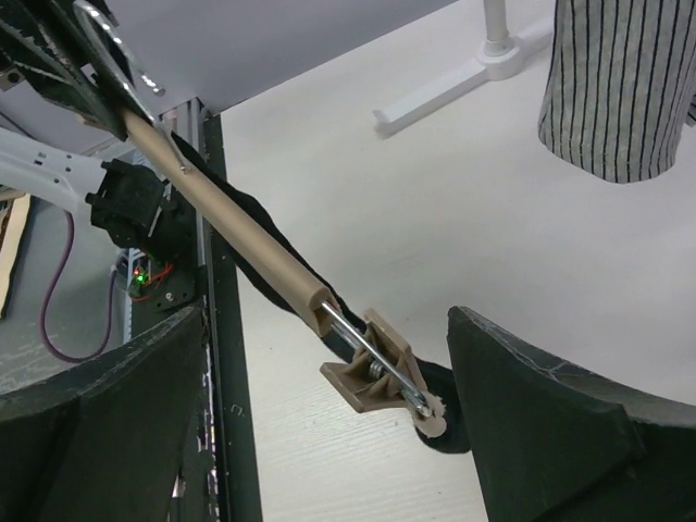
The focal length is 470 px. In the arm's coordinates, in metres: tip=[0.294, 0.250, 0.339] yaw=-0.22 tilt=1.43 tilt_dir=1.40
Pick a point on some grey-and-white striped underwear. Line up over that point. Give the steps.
Grey-and-white striped underwear: at (653, 57)
Spot straight below the gripper: (340, 333)
Offset right in the picture ≈ 0.143 m
Offset up in the picture ≈ 0.133 m
Picture right, in the arm's axes = (cos(yaw), sin(yaw)) = (cos(-0.22), sin(-0.22)) = (0.976, -0.218)
Picture up, in the arm's axes = (-sin(yaw), cos(yaw)) = (0.218, 0.976)
Move = offset right × picture right + offset up × picture up = 0.143 × (0.976, -0.218) + 0.133 × (0.218, 0.976) = (0.169, 0.099) m
New position = tip + move = (0.294, 0.250) + (0.169, 0.099) = (0.463, 0.349) m
Length of the move = √(0.169² + 0.099²) = 0.196 m
Lined up to begin with (within 0.02 m)? 0.196 ≥ 0.02, so no
